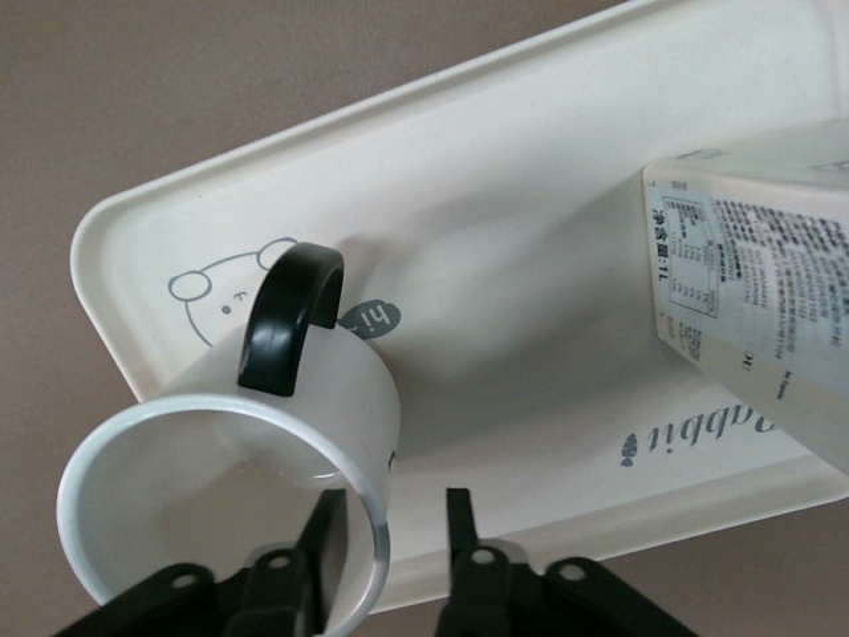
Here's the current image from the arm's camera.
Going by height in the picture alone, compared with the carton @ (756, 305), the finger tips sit lower.
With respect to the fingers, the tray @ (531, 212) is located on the right.
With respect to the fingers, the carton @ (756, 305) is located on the right.
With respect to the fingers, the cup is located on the left.
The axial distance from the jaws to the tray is 5 cm.
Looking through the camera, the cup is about 23 cm away.
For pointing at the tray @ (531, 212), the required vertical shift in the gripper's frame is up.
